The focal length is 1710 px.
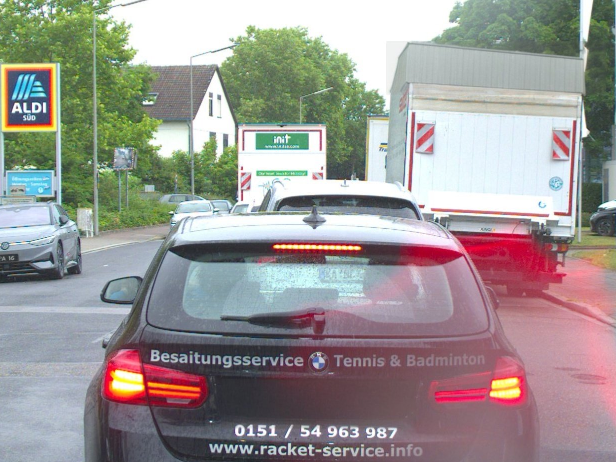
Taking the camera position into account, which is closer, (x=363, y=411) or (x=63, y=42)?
(x=363, y=411)

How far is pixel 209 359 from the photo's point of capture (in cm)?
601

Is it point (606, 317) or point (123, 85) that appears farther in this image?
point (123, 85)

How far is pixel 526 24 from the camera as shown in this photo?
77.9 meters

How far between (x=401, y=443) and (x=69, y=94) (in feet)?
187

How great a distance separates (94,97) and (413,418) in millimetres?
68256

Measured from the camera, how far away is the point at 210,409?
19.7 feet

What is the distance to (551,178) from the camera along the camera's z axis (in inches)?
988

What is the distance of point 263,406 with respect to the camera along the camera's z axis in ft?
19.6

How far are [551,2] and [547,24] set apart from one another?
6.32ft

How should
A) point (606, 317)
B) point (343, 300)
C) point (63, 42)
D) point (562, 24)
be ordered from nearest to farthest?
point (343, 300), point (606, 317), point (63, 42), point (562, 24)

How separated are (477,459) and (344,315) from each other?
91cm

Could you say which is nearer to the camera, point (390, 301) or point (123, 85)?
point (390, 301)

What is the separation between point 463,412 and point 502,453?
0.20m

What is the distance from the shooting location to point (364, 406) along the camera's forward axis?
19.9ft

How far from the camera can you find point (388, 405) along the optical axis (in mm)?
5991

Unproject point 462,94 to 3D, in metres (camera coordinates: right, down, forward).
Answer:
(2.27, -1.98, 25.10)

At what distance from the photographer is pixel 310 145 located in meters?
41.7

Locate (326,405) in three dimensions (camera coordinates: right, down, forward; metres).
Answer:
(0.06, 0.61, 6.04)

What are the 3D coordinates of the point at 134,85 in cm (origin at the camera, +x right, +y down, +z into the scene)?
(-753, -627, 7389)

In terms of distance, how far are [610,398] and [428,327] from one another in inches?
276

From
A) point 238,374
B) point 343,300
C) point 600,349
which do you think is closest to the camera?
point 238,374

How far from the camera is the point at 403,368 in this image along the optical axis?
584cm
